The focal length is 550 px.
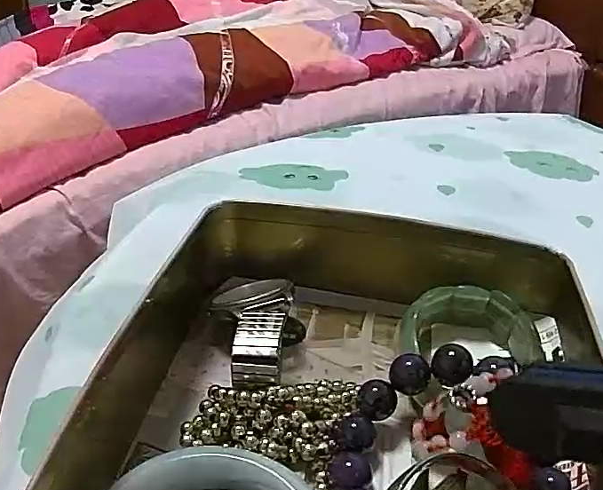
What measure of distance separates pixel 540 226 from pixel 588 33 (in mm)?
1632

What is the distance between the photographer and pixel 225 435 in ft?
0.551

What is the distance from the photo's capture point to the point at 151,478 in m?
0.144

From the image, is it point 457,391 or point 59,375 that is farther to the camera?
point 59,375

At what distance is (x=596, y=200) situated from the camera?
34.3cm

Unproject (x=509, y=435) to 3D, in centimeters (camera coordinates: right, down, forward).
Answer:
(5.1, 4.5, 12.1)

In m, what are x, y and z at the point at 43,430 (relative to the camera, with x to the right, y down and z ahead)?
(-0.101, 0.064, 0.184)

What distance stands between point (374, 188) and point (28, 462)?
0.249m

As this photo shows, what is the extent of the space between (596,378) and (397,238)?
0.401 feet

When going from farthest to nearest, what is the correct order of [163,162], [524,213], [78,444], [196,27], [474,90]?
[474,90], [196,27], [163,162], [524,213], [78,444]

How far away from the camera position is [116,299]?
25.1 centimetres

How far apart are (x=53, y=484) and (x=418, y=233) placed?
0.164 metres

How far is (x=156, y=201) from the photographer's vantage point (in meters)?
0.348

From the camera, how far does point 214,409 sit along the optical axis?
0.175 meters

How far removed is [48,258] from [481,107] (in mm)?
999

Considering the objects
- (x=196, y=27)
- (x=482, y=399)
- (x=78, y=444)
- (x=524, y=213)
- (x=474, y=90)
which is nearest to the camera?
(x=78, y=444)

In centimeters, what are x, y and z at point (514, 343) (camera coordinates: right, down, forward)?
(8.7, 3.7, 20.9)

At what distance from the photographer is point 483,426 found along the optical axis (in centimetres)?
15.2

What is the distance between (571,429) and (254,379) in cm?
10.6

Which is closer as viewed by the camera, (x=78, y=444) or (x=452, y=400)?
(x=78, y=444)

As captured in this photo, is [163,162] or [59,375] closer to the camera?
[59,375]

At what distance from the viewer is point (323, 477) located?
157 millimetres

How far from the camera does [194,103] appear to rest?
2.920ft
